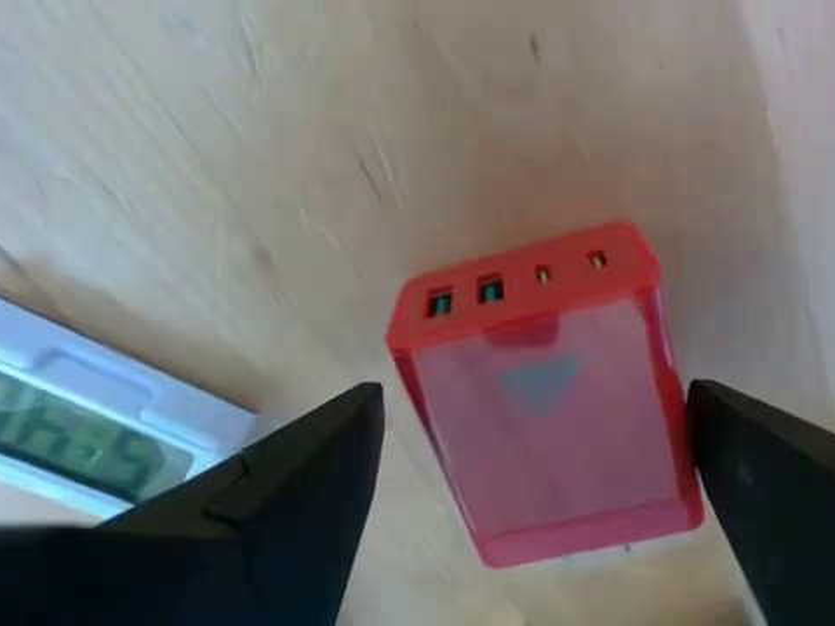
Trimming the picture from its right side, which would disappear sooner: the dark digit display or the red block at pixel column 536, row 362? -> the red block
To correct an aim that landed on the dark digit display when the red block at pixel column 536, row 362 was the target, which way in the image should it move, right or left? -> right
